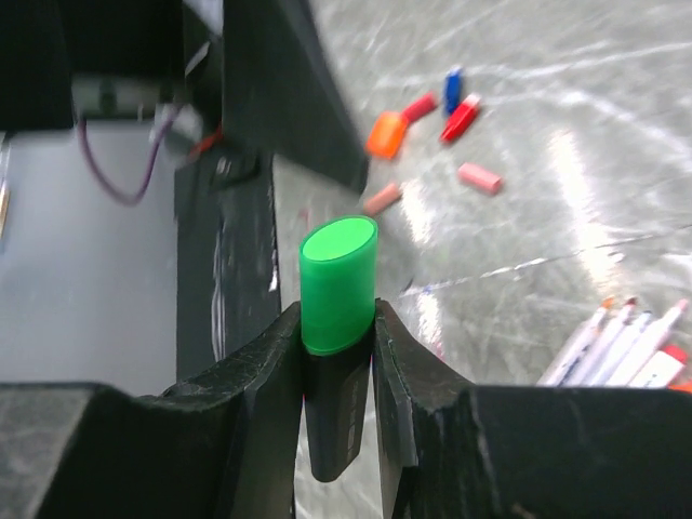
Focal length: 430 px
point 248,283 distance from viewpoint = 39 cm.
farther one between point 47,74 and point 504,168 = Point 504,168.
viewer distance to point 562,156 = 30 cm.
